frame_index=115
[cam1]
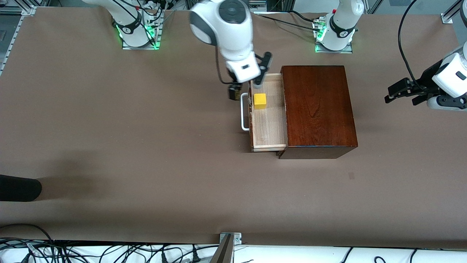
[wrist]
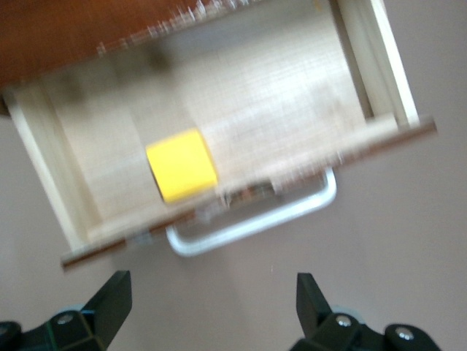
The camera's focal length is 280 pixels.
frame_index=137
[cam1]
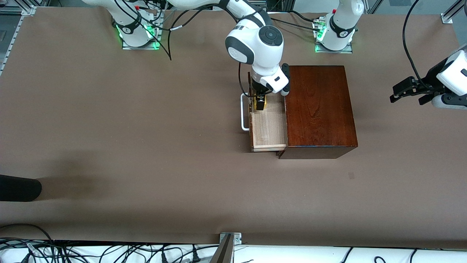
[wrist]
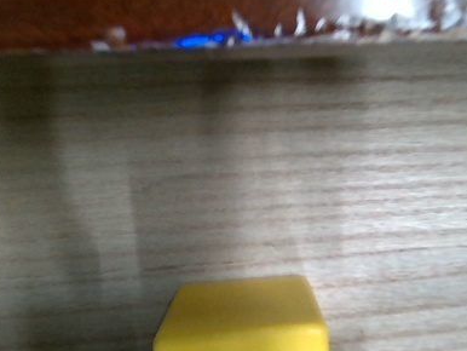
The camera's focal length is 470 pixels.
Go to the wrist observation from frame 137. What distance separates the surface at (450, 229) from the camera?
~17.3 cm.
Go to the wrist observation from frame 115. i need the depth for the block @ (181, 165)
~24.3 cm.
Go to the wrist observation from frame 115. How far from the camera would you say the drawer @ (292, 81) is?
~28.8 cm.
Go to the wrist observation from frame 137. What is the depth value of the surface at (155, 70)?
~17.1 cm.
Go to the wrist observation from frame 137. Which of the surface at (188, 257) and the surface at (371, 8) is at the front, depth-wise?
The surface at (371, 8).
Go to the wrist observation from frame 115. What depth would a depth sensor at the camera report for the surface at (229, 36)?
~28.2 cm.
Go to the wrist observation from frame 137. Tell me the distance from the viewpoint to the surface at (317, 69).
~17.0 cm.
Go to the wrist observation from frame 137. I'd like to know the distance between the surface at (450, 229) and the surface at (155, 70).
~12.5 cm.
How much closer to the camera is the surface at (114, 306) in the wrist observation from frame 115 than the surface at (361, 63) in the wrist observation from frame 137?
4.0 cm.
